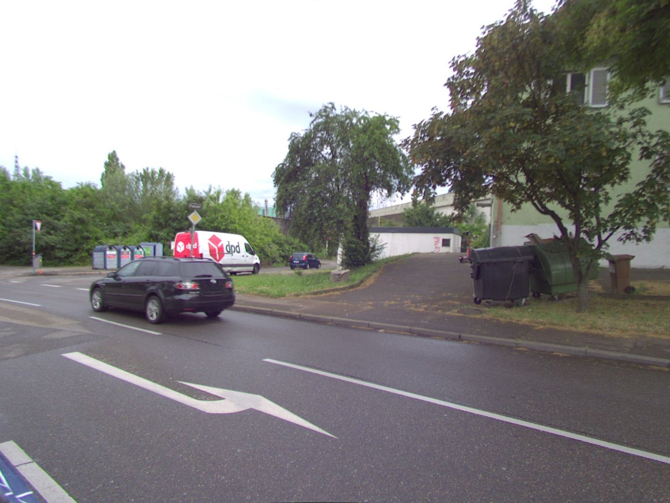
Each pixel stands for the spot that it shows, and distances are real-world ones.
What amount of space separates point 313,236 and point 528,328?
10083 millimetres

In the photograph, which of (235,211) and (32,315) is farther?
(235,211)

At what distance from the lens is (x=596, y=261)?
353 inches

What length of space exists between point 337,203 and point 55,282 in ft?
51.2

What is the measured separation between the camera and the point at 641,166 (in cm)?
1457

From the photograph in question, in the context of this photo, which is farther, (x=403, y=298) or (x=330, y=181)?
(x=330, y=181)

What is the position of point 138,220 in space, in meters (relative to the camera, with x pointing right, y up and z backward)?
(-20.61, 3.17, -43.13)

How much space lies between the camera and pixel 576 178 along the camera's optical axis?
985 centimetres

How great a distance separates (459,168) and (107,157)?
5705 centimetres

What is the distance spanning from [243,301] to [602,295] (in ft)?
27.8

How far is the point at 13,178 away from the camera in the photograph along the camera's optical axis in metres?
45.3

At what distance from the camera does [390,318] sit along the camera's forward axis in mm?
9427

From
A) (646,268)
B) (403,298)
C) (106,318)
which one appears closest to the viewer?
(106,318)

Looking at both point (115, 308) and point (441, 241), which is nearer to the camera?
point (115, 308)

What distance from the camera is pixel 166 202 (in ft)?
122

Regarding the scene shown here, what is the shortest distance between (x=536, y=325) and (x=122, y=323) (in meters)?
8.85

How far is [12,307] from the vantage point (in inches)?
449

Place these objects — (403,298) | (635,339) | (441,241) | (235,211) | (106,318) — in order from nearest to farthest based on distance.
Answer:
(635,339)
(106,318)
(403,298)
(441,241)
(235,211)

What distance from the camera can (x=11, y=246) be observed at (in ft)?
118

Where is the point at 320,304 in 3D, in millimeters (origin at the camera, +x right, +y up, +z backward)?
(-404, -1429, -11667)

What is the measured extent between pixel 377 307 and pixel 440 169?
397 centimetres

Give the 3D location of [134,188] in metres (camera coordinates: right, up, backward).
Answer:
(-19.90, 6.03, -40.84)

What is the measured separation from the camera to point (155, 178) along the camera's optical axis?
147 ft
